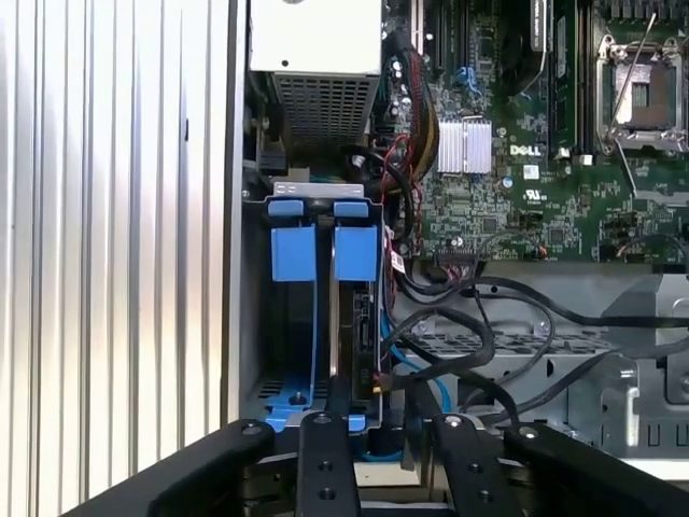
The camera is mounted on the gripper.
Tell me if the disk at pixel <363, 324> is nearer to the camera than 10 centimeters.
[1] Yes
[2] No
2
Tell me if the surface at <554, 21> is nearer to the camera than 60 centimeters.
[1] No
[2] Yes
2
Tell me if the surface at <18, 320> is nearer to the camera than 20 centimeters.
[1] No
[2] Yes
1
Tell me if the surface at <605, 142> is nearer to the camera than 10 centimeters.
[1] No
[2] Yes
1
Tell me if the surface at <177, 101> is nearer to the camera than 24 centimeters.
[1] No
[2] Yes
1
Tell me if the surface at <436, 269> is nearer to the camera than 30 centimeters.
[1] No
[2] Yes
1
